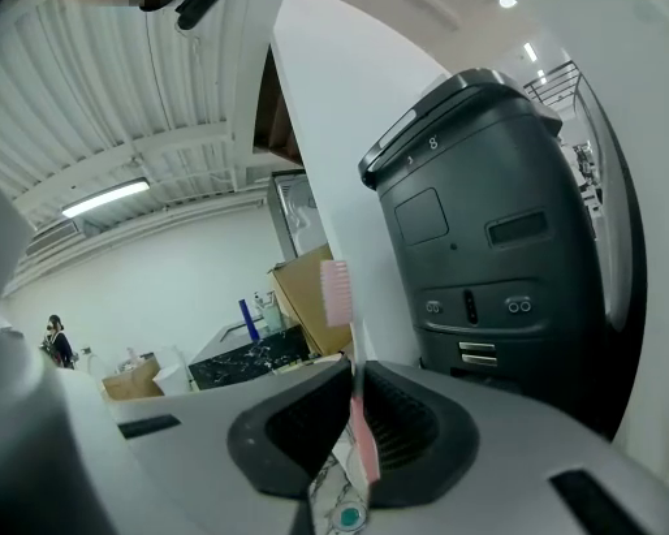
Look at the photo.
Query: The pink toothbrush @ [335, 292] is how far from the camera? (in m)
Result: 0.106 m
Query: Which is closer to the camera if you compare the point at [427, 190] and the point at [324, 132]?
Result: the point at [427, 190]
Query: The pink toothbrush @ [335, 292] and the point at [195, 280]: distance? (in m)
Result: 3.558 m
Query: depth of the point at [444, 366]
(in m)
Result: 0.519 m
Query: Looking at this photo, what's the depth of the point at [227, 234]? (in m)
Result: 3.155 m
Query: Tell me if the point at [195, 280] is nearer to the camera than 6 m.
Result: yes
Query: In this photo, does the point at [505, 227] lie less than 0.2 m from the point the shot was taken from?
Result: no
Query: Estimate the camera's range to the point at [290, 234]. (in m)
Result: 1.625 m
